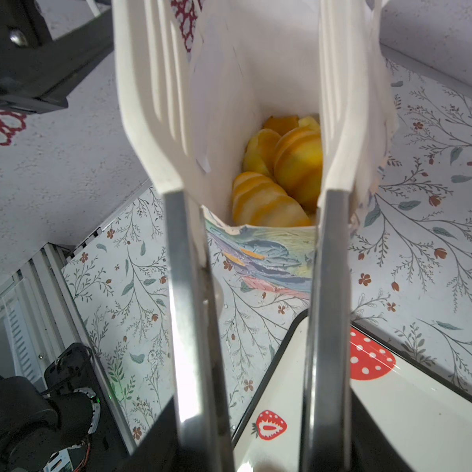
- Looking at the image, how far left or right of the fingertips is the cream strawberry tray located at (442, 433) in centimeters? Positive means right.
= 19.9
- fingertips—the striped golden croissant located at (264, 205) distance in centimeters?
= 15.5
- Based on the hand-eye camera, up or down to aim at the cream strawberry tray?
= down
